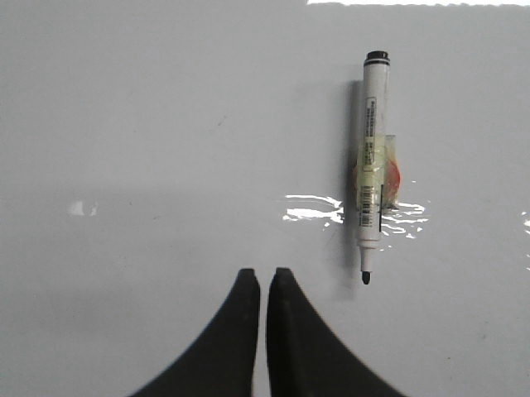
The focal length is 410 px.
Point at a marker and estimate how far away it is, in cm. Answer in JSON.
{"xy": [370, 160], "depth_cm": 23.8}
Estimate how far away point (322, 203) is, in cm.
26.0
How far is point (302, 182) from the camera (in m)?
0.260
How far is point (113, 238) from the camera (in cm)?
25.5
